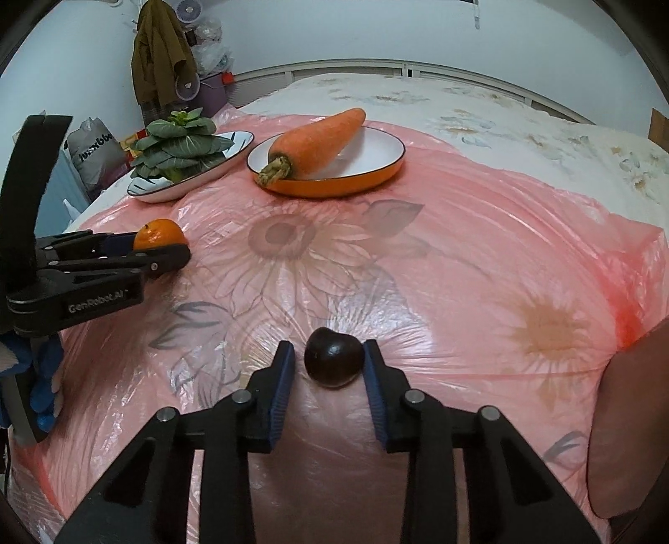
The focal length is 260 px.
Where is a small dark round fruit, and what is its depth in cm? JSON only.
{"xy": [333, 362], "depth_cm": 10.4}
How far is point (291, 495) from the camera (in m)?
0.079
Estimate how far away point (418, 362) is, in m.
0.114
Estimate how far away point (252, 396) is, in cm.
7.6
